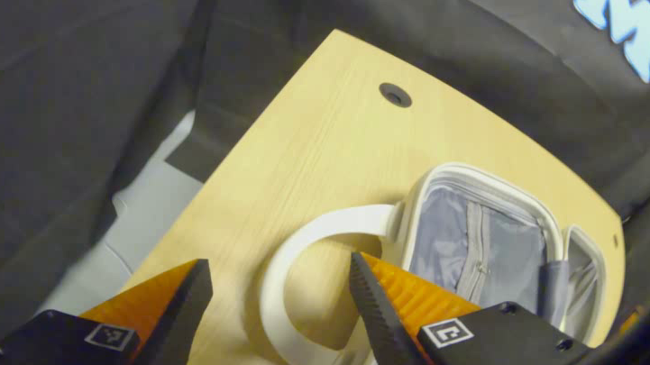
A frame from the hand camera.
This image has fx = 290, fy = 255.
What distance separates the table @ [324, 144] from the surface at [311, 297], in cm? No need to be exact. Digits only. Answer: 18
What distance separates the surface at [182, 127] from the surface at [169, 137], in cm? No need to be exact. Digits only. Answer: 10
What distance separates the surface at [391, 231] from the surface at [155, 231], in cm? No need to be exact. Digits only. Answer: 101
